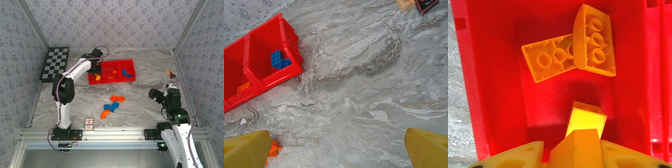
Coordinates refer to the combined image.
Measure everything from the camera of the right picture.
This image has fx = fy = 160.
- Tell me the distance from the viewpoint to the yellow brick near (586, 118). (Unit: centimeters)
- 14 cm
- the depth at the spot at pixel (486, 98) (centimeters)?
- 11 cm
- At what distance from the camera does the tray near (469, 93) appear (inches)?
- 4 in
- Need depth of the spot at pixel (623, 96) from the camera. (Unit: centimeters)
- 14 cm
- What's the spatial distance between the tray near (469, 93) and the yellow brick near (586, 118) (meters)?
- 0.09 m
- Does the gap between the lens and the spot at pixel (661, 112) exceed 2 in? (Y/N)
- Y
